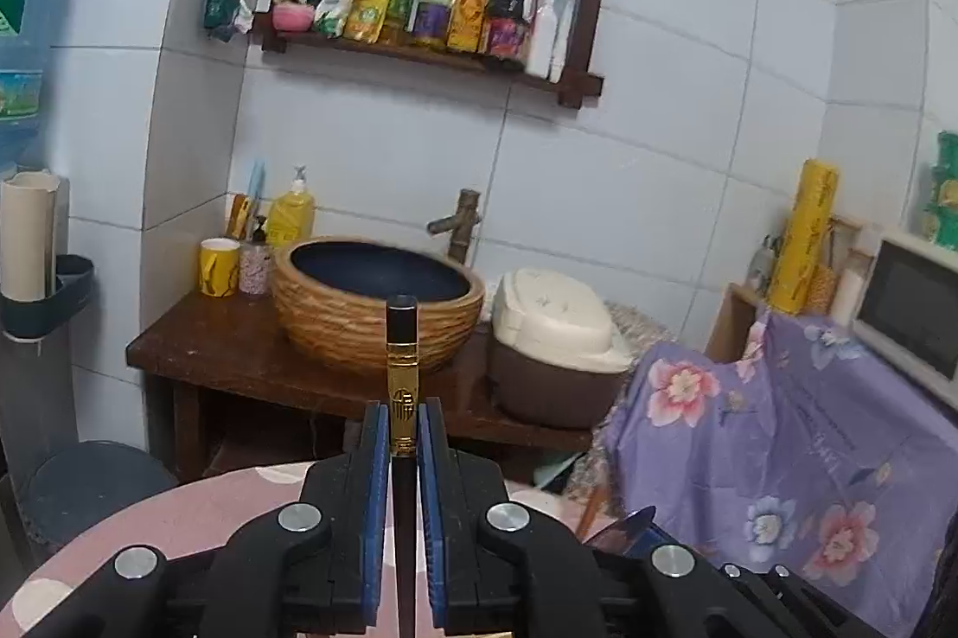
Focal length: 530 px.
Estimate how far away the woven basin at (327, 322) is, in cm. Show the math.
Physical span ≈ 33.8 cm
Edge pixels: (272, 285), (470, 331)
Span in the image = √((470 − 272)² + (331 − 285)²) = 203 px
Distance from the camera = focal length × physical span ÷ span in the image = 530 × 33.8 ÷ 203 = 88.2 cm
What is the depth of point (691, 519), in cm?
75.4
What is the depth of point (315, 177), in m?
1.164
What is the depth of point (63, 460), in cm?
81.8
